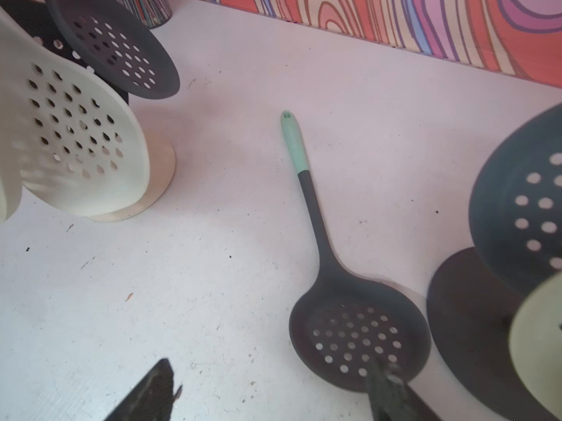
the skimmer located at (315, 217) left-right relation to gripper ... Right.
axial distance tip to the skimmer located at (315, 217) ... 20.1 cm.
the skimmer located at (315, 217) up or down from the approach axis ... Down.
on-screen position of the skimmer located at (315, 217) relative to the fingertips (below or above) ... Above.
